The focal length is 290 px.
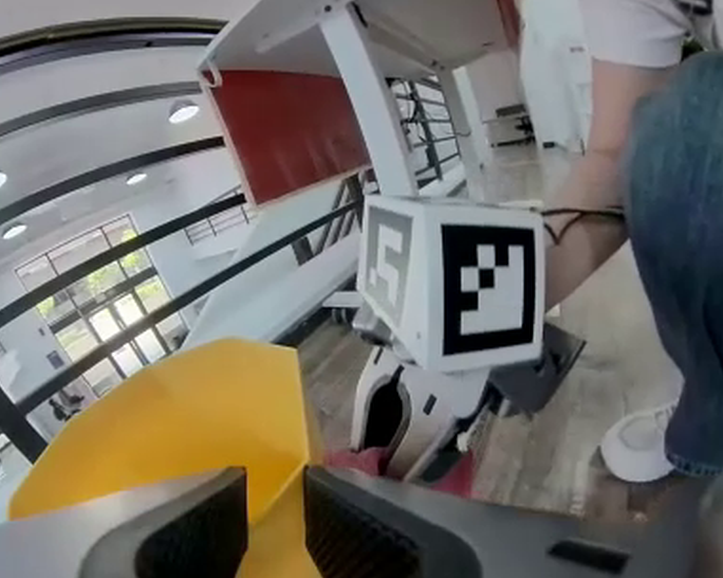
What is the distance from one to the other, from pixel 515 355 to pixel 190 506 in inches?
5.38

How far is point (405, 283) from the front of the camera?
5.10 inches

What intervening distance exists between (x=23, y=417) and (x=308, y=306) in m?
0.742

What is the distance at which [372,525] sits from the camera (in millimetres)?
58

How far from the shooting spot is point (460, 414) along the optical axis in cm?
13.2

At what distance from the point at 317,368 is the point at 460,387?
1.780 ft

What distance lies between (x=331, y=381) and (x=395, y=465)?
0.450 metres

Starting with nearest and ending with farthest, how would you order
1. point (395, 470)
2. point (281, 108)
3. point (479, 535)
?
point (479, 535) → point (395, 470) → point (281, 108)

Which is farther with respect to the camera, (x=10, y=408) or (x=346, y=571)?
(x=10, y=408)

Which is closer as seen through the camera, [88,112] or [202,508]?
[202,508]

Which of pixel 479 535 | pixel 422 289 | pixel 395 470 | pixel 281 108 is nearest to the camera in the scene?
pixel 479 535

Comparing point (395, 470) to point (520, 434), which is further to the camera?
point (520, 434)

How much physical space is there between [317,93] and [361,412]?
987 millimetres

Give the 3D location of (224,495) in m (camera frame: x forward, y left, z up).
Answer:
(0.065, 0.037, -0.062)

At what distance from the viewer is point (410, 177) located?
56.6 cm

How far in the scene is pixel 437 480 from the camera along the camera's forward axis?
15.2 cm

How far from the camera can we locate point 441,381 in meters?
0.149

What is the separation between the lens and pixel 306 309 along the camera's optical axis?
790mm

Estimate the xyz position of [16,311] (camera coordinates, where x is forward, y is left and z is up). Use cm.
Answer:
(28.2, 61.6, -1.5)

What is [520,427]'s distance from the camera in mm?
401

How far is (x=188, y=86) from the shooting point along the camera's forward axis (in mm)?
625

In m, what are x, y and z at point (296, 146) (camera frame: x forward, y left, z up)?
(0.781, 0.164, 0.410)
